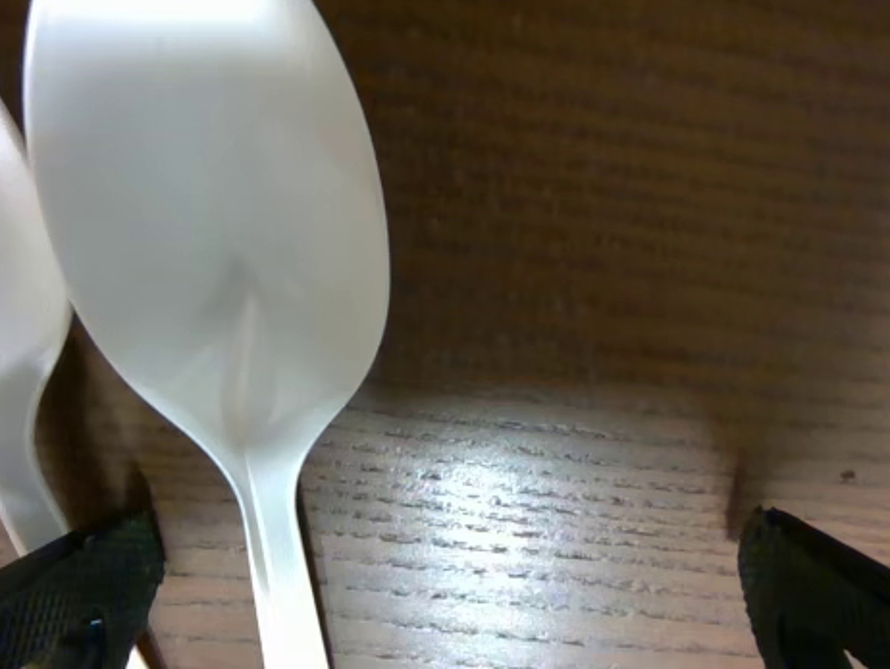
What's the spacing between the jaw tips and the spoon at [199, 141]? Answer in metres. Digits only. 0.065
